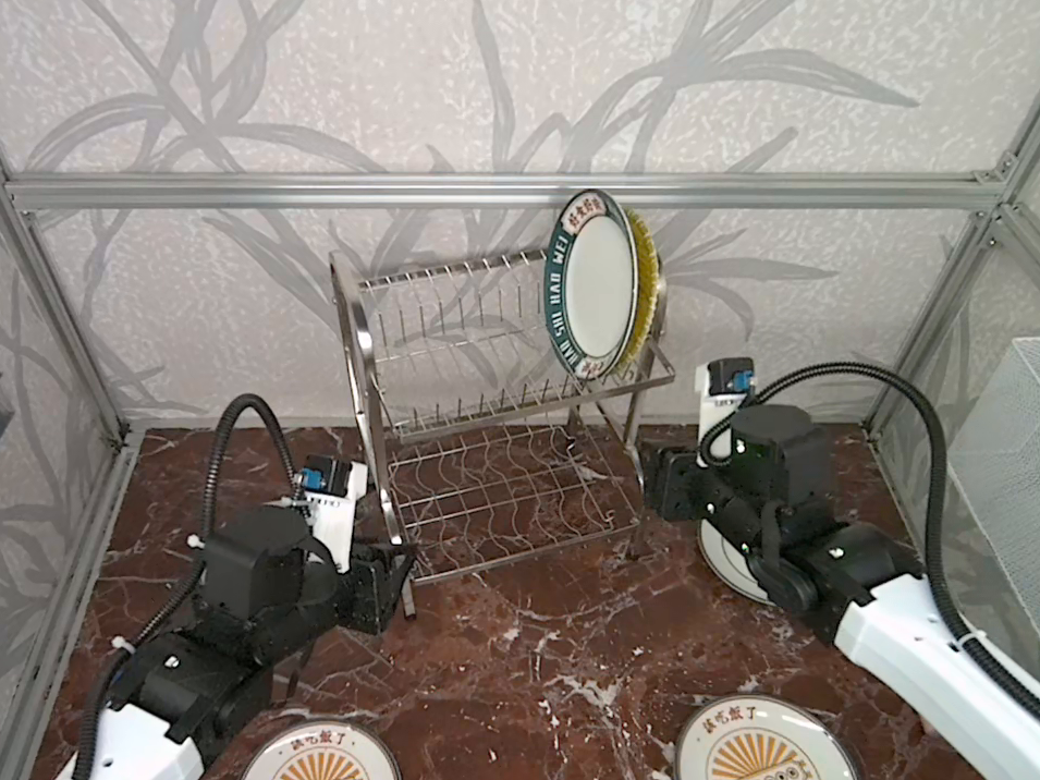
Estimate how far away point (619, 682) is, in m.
0.968
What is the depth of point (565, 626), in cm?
101.7
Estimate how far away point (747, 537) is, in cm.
62.3
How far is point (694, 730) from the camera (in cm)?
90.7
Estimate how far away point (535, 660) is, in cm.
98.5
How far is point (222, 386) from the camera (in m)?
1.232
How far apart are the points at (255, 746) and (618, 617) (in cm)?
46.8
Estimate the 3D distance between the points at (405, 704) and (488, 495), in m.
0.299
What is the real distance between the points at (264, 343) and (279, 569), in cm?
69.8
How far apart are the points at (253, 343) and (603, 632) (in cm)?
64.4
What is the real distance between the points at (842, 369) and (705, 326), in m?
0.540
